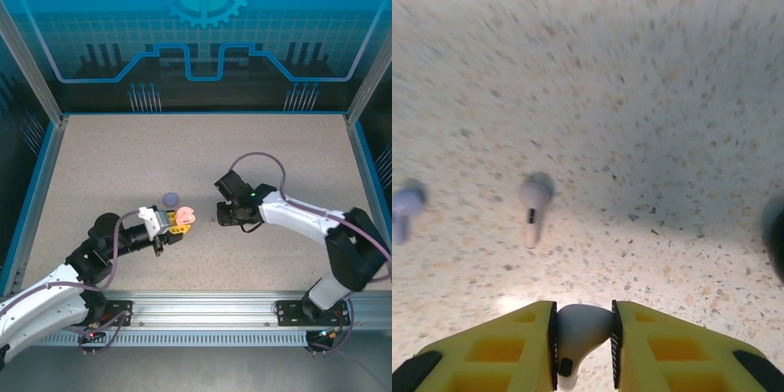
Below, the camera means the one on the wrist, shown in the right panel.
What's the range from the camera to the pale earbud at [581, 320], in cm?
8.5 cm
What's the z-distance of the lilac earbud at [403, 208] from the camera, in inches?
6.5 in
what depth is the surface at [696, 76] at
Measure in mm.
144 mm
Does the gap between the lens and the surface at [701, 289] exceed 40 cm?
No
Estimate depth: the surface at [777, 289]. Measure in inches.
5.7 in
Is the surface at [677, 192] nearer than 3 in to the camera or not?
No
